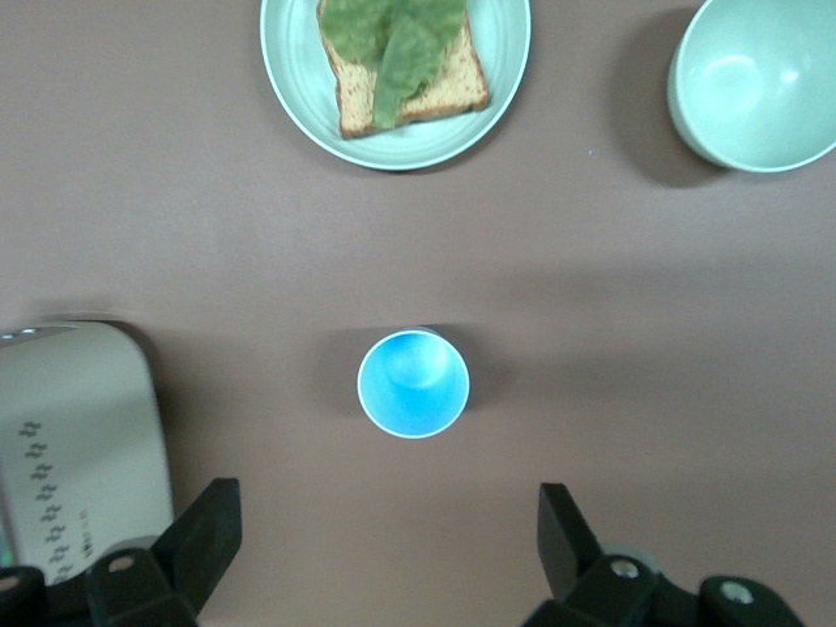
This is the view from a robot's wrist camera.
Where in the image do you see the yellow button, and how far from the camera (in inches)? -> No yellow button in view, so I can't say.
